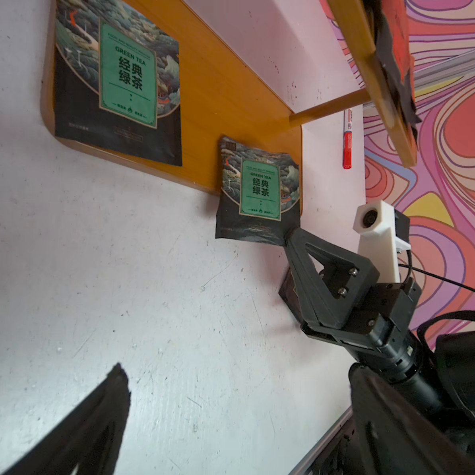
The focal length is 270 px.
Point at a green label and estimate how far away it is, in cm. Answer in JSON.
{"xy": [128, 62], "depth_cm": 16.5}
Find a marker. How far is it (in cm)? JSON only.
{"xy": [346, 140], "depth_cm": 56.1}
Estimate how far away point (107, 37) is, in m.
0.156
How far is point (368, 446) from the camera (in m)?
0.084
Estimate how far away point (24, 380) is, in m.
0.129
